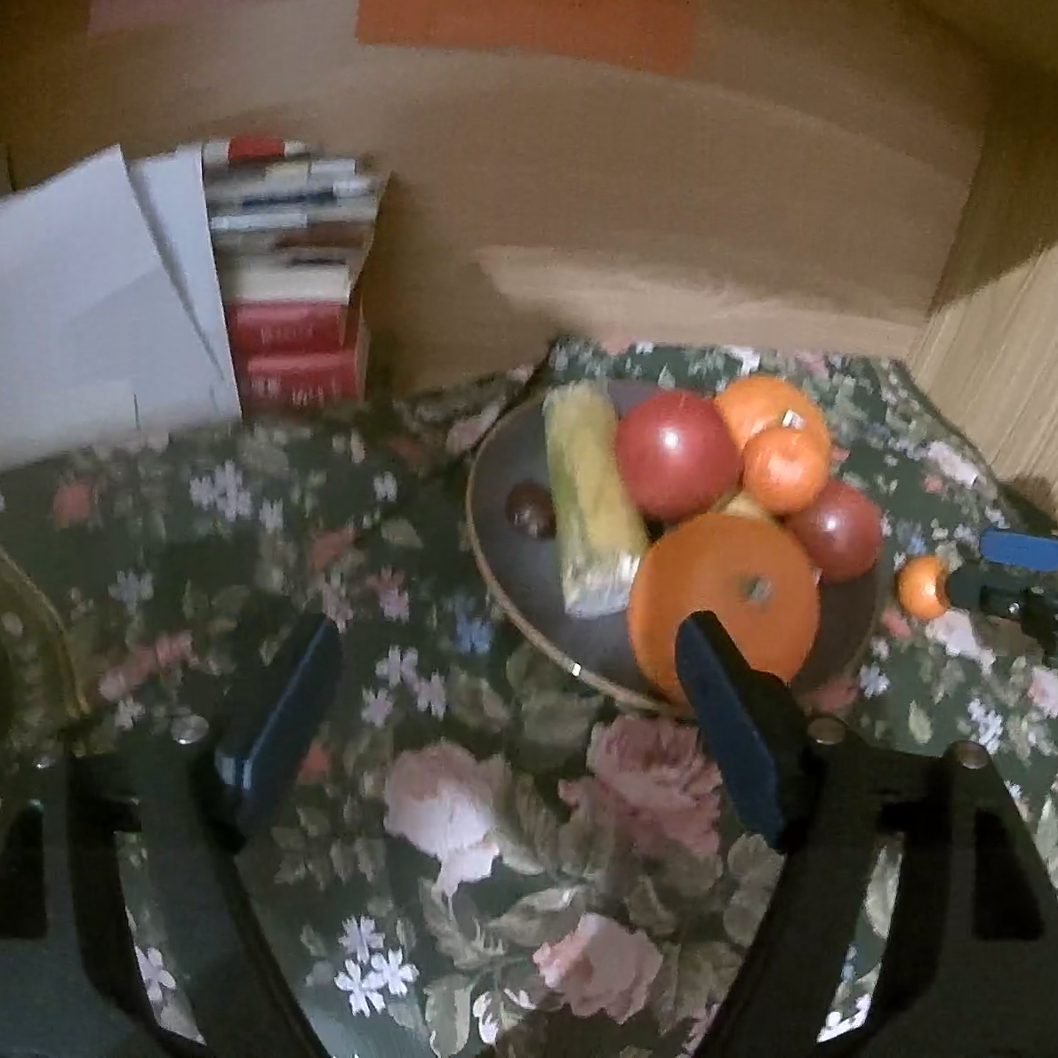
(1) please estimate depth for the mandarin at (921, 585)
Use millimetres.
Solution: 205mm
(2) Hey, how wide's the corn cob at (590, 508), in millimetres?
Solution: 29mm
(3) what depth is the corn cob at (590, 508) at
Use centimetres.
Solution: 19.7cm
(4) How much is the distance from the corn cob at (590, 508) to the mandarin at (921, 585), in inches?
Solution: 6.9in
